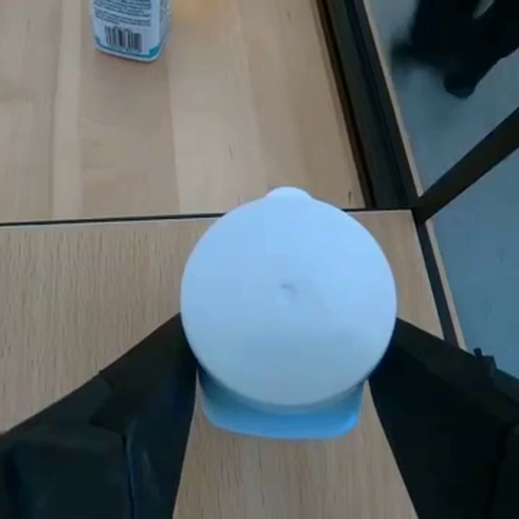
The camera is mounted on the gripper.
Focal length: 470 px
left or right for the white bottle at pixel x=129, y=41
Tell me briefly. I'm going with left.
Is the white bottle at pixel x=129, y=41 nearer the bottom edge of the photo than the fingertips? No.
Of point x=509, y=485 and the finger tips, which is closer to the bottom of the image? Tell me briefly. Point x=509, y=485 is closer to the bottom edge than the finger tips.
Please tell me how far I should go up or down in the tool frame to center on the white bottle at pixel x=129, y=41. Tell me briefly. The gripper should go 3 inches up.
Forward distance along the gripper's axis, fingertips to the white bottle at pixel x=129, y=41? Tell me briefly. About 7 inches along the axis.
